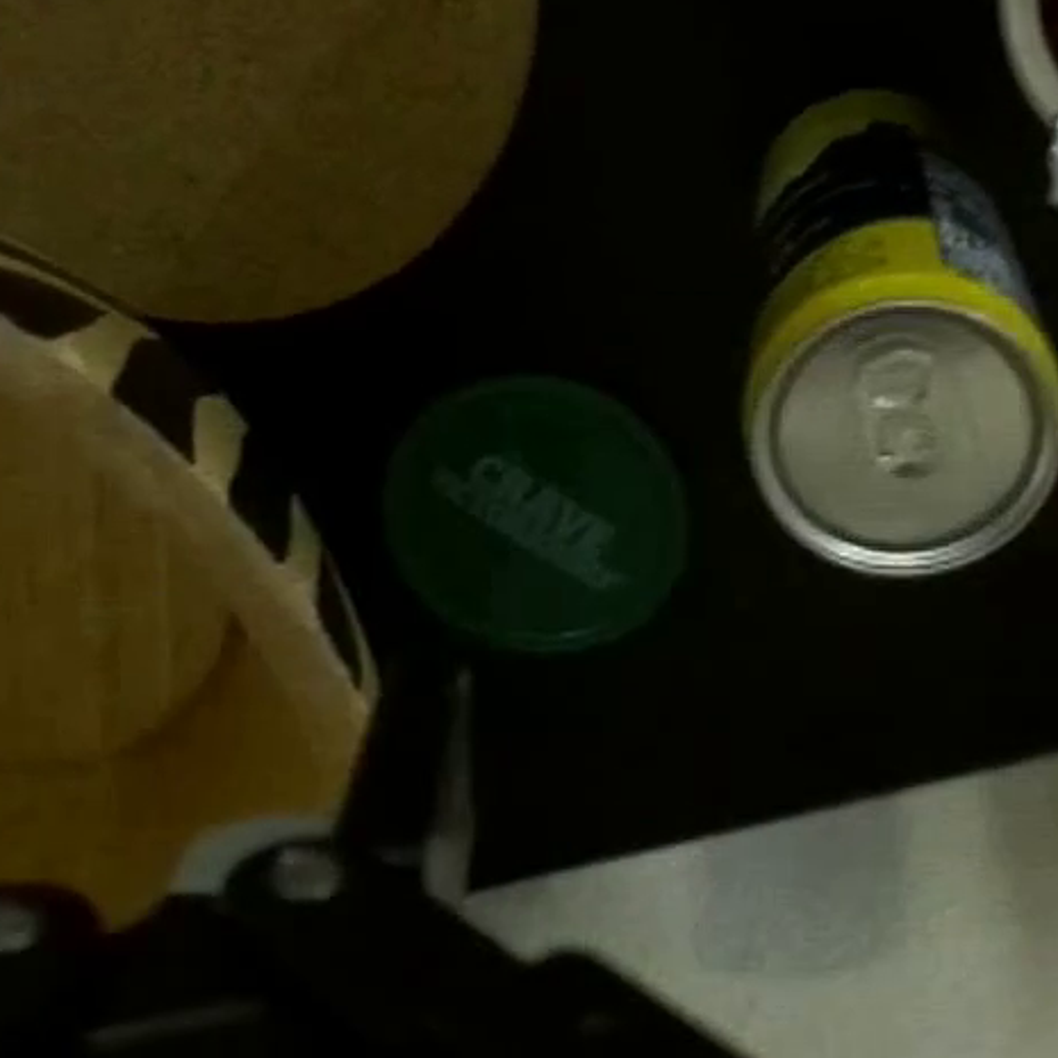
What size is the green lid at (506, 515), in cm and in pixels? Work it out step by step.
True span ≈ 8.5 cm
Edge pixels: (385, 515), (683, 515)
Span in the image = 683 - 385 = 298 px
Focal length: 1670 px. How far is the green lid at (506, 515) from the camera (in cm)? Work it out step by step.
Depth = focal length * true span / span in the image = 1670 * 8.5 / 298 = 47.6 cm
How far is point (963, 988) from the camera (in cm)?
43.6
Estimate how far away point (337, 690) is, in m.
0.322
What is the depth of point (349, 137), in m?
0.419
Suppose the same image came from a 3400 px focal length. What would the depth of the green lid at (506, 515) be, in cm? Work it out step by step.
Depth = focal length * true span / span in the image = 3400 * 8.5 / 298 = 97.0 cm
